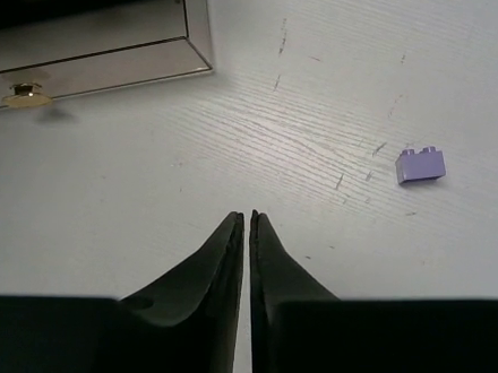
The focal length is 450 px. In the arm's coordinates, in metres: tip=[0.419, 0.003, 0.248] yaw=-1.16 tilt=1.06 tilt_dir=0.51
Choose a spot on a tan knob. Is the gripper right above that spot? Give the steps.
Tan knob: at (28, 95)
Where the gripper would land: (303, 236)
Gap right in the picture ≈ -0.234 m
Gap up in the picture ≈ 0.118 m
Picture right, in the arm's axes = (cos(yaw), sin(yaw)) = (cos(-1.16), sin(-1.16)) = (0.399, -0.917)
Picture up, in the arm's axes = (-sin(yaw), cos(yaw)) = (0.917, 0.399)
Move = gap right × picture right + gap up × picture up = -0.234 × (0.399, -0.917) + 0.118 × (0.917, 0.399) = (0.015, 0.262) m
Goal = tip + move = (0.419, 0.003) + (0.015, 0.262) = (0.434, 0.265) m
Length of the move = √(0.015² + 0.262²) = 0.262 m
Lined up (within 0.02 m)? 0.262 ≥ 0.02, so no
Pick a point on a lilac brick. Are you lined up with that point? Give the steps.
Lilac brick: at (426, 165)
Where the gripper would land: (303, 236)
Gap right in the picture ≈ 0.097 m
Gap up in the picture ≈ 0.054 m
Picture right, in the arm's axes = (cos(yaw), sin(yaw)) = (cos(-1.16), sin(-1.16)) = (0.399, -0.917)
Picture up, in the arm's axes = (-sin(yaw), cos(yaw)) = (0.917, 0.399)
Move = gap right × picture right + gap up × picture up = 0.097 × (0.399, -0.917) + 0.054 × (0.917, 0.399) = (0.088, -0.067) m
Goal = tip + move = (0.419, 0.003) + (0.088, -0.067) = (0.507, -0.064) m
Length of the move = √(0.088² + (-0.067)²) = 0.111 m
Lined up (within 0.02 m)? 0.111 ≥ 0.02, so no
